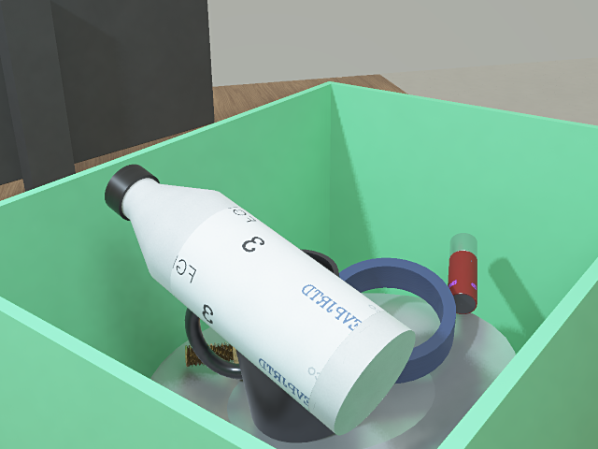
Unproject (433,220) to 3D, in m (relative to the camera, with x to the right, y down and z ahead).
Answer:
(0.115, -0.004, 0.629)

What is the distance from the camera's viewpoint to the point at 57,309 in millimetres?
458

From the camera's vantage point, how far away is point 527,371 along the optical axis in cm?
26.9

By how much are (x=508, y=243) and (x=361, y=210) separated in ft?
0.460

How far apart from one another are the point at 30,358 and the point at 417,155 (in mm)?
396

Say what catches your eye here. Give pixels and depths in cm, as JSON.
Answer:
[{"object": "battery", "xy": [463, 272], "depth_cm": 53.2}, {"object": "bottle", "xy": [265, 297], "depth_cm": 33.1}, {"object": "monitor", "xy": [24, 90], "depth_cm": 78.0}]

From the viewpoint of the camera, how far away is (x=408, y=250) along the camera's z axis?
65.6 centimetres

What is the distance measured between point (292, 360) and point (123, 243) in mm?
211

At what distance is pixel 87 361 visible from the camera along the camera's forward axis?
0.273m

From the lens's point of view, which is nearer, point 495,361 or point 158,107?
point 495,361

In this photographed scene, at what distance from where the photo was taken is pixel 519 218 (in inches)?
22.81

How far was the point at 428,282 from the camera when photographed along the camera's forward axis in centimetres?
51.8

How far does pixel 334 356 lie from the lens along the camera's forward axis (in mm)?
312

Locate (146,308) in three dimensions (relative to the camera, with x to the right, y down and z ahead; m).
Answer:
(-0.111, 0.061, 0.524)

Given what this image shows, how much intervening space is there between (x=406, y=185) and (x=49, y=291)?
32.0cm

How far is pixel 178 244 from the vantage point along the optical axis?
356 millimetres
